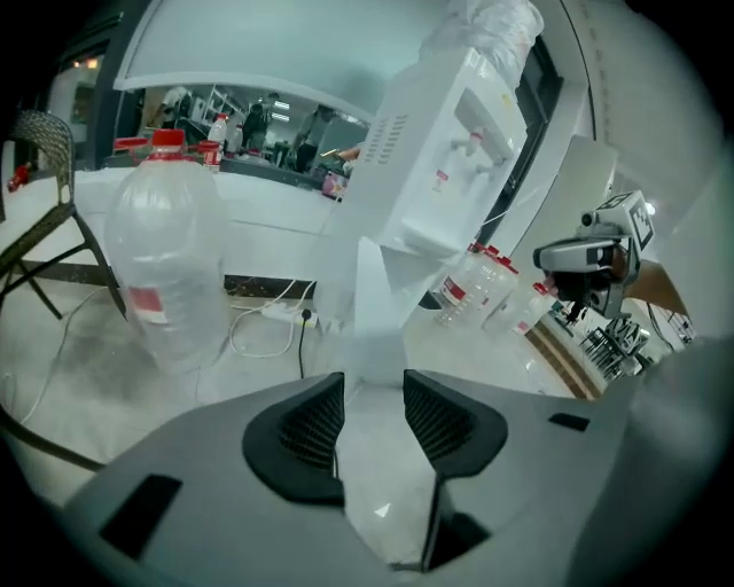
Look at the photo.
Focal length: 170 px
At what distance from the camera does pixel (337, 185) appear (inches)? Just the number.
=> 23.4
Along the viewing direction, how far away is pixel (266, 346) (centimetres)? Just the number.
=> 48.1
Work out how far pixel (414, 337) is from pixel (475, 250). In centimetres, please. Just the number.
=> 67.9
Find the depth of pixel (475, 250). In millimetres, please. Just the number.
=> 972
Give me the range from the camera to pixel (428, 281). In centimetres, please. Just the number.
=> 55.7
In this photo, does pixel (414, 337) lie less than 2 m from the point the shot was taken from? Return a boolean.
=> True
